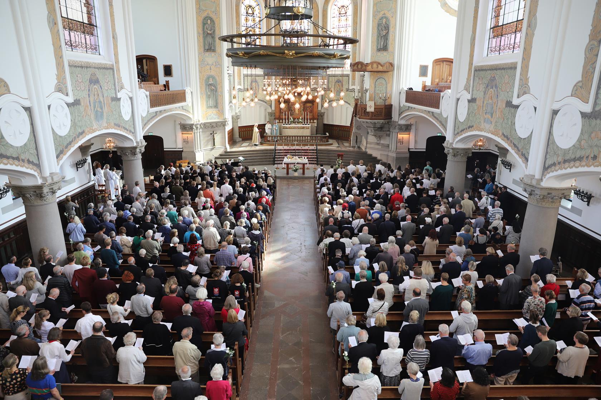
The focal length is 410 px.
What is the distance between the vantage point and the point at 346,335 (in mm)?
6578

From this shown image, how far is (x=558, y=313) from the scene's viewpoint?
7.98 meters

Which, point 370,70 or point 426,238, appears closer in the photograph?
point 426,238

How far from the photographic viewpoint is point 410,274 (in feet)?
27.8

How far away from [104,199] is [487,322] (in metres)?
13.8

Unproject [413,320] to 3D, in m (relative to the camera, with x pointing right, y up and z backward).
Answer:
(1.75, -1.86, -6.37)

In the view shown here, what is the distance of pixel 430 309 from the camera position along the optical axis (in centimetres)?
805

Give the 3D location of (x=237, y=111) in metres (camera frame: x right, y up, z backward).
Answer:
(-4.61, 6.45, -29.84)

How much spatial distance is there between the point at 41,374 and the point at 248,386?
134 inches

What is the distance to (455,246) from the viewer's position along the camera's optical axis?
9523 millimetres

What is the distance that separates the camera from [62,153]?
1086 cm

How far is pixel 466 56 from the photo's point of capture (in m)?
14.2

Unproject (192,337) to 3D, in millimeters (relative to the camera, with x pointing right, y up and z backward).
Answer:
(-1711, -2195, -6551)

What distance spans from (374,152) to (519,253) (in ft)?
51.0

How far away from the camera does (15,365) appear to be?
17.7ft

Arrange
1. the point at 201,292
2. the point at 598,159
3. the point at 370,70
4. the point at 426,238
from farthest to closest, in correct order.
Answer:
the point at 370,70 > the point at 426,238 > the point at 598,159 > the point at 201,292

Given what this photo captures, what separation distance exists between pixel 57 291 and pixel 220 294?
8.94 feet

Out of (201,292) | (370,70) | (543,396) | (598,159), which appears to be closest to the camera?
(543,396)

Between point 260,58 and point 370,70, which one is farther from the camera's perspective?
point 370,70

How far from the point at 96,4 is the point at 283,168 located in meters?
13.5

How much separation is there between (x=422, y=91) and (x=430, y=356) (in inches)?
665

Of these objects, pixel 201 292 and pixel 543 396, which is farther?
pixel 201 292

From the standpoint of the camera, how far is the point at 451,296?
26.2 feet
